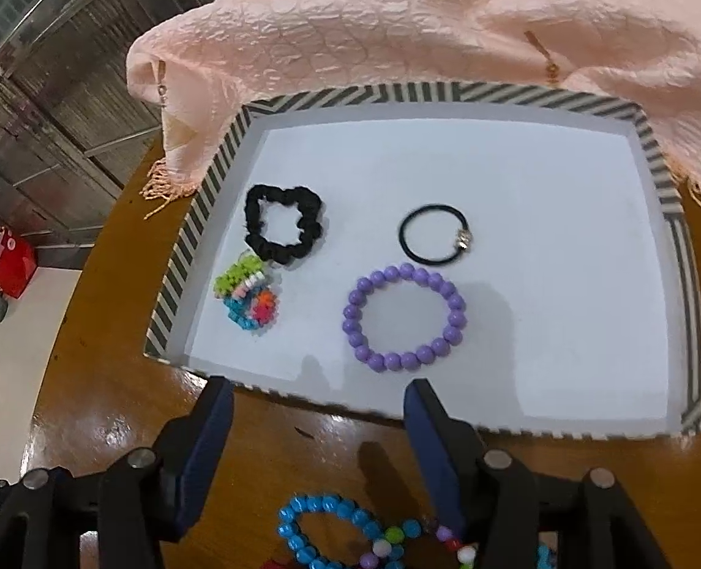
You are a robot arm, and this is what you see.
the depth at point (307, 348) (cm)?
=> 22.4 centimetres
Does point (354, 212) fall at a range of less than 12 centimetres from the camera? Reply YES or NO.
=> NO
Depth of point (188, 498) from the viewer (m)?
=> 0.066 metres
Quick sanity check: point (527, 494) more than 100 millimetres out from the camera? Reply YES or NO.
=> NO
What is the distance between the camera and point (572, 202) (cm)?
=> 21.6 centimetres
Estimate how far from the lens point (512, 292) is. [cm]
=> 20.4 centimetres
